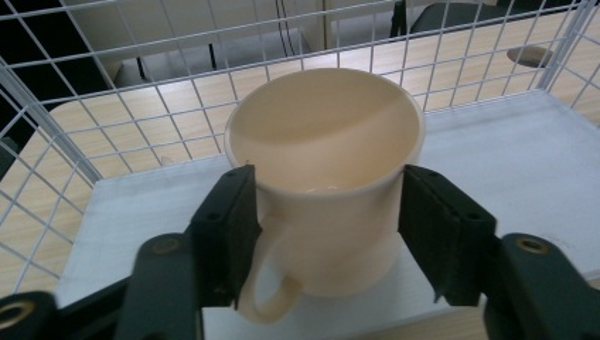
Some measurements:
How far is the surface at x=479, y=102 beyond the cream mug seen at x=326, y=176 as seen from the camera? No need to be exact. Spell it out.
seven centimetres
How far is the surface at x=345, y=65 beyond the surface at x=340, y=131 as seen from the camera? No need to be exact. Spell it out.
eighteen centimetres
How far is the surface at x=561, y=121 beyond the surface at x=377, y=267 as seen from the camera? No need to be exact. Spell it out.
nine centimetres
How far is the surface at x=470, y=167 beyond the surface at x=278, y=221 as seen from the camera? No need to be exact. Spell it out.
eleven centimetres
